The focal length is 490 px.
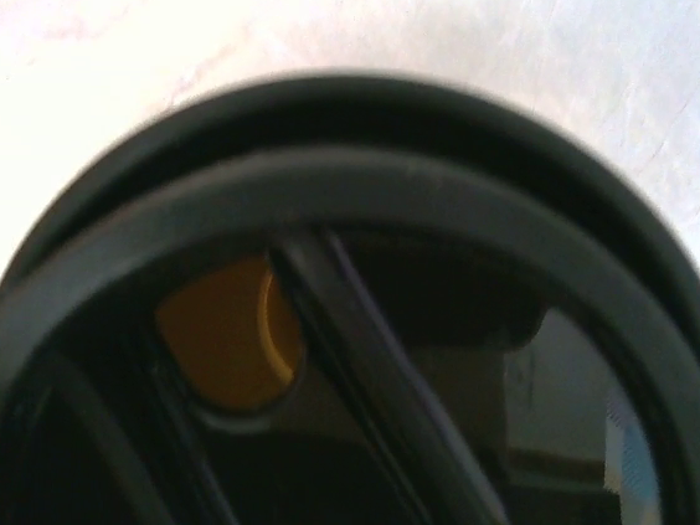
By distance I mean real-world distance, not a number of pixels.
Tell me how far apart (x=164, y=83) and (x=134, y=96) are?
1.1cm

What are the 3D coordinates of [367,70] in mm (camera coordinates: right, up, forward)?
(6, 61, 157)

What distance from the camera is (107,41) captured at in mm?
159

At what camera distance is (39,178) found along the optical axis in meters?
0.164

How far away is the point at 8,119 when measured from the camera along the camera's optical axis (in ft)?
0.533

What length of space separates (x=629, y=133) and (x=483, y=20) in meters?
0.059

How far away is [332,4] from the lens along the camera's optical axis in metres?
0.156

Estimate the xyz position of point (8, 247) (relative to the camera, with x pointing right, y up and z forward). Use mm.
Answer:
(-119, 5, 166)

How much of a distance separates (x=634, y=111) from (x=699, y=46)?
0.087 ft

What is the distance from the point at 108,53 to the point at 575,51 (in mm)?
150

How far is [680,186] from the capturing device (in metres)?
0.157

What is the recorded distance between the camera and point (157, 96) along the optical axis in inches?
6.30

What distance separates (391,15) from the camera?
156 millimetres

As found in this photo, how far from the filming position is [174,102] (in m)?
0.160

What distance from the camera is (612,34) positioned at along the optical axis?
0.154 m

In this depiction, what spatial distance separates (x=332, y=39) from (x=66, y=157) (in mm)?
97

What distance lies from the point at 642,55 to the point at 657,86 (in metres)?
0.011

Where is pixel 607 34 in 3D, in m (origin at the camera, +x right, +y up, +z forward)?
(0.080, 0.071, 0.154)
